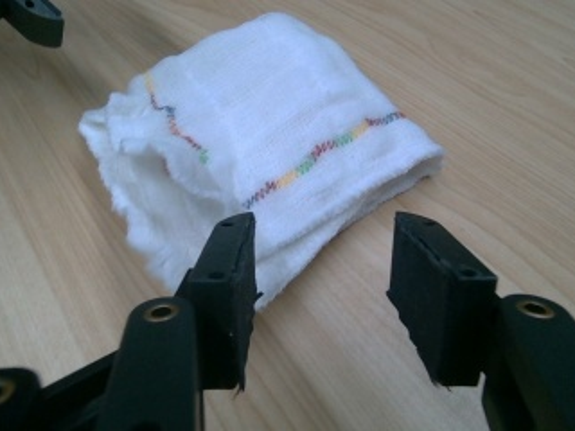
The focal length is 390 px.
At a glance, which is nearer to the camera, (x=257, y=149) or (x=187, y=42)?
(x=257, y=149)

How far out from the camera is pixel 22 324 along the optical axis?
0.485 feet

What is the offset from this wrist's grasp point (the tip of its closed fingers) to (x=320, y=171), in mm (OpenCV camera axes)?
(4, -25, 52)

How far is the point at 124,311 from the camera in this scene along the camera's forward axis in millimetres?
152

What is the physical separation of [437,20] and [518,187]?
16.2 centimetres

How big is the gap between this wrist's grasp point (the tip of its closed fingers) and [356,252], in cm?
6.3

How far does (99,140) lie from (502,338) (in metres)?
0.180

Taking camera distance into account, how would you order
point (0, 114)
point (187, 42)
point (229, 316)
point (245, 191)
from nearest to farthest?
point (229, 316) < point (245, 191) < point (0, 114) < point (187, 42)

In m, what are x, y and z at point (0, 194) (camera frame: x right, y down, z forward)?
(-0.133, -0.010, 0.182)

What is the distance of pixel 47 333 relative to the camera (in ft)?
0.479

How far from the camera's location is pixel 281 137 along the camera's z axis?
172 mm

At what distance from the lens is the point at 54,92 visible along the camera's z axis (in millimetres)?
226

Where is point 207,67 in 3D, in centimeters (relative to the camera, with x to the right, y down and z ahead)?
(-4.0, -7.4, 19.5)

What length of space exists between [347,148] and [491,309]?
11.0 centimetres

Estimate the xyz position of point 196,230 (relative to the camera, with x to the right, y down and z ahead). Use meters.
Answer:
(-0.036, 0.006, 0.157)

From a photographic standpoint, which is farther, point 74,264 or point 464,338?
point 74,264

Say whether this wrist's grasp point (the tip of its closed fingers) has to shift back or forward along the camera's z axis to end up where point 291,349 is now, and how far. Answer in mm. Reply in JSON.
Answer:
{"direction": "forward", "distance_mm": 34}

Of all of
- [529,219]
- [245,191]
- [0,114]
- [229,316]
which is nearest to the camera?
[229,316]

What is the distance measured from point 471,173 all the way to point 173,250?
152 mm

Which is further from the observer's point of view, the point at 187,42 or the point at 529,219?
the point at 187,42

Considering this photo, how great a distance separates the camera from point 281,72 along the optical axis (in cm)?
18.8

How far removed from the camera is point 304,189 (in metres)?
0.161

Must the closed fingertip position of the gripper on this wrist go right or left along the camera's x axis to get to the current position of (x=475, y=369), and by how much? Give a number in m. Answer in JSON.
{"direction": "right", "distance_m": 0.026}

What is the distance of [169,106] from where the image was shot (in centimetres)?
18.2

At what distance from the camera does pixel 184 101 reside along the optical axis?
0.184 m

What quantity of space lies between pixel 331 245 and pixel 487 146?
0.112 metres

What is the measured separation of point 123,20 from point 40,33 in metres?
0.120
